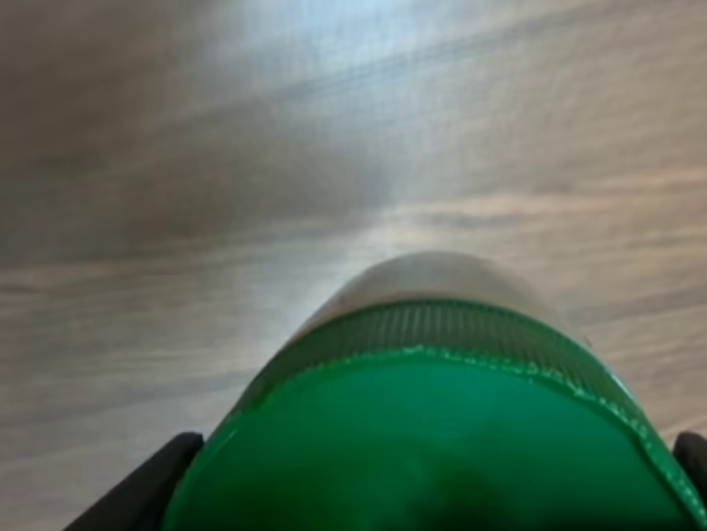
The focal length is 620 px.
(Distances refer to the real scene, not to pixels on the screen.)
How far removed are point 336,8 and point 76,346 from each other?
0.626 feet

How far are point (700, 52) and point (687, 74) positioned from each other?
1.2 cm

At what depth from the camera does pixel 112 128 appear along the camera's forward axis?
0.26 meters

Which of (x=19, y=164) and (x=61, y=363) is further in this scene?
(x=61, y=363)

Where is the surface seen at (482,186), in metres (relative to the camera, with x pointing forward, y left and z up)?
(0.294, -0.063, 0.038)

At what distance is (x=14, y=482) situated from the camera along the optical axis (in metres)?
0.31

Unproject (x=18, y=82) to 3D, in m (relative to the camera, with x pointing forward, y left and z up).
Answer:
(0.249, 0.131, 0.072)

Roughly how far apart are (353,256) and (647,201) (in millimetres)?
157

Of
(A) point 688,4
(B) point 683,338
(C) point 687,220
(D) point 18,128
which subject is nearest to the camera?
(D) point 18,128

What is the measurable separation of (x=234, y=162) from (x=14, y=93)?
0.288 feet

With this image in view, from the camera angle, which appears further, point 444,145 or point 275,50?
point 444,145

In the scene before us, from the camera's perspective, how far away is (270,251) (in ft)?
0.95

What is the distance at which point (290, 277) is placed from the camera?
0.30 metres

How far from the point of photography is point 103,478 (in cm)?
32.0

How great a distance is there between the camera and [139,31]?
0.25 metres

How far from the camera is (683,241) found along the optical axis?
0.32 metres

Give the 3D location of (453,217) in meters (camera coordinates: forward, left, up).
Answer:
(0.298, -0.049, 0.024)

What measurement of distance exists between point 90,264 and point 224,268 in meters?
0.06

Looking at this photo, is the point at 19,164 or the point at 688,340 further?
the point at 688,340

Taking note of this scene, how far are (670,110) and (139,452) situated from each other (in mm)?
316

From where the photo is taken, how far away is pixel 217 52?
0.837 feet

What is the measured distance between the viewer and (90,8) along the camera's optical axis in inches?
9.57

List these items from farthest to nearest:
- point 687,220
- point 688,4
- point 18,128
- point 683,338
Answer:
1. point 683,338
2. point 687,220
3. point 688,4
4. point 18,128
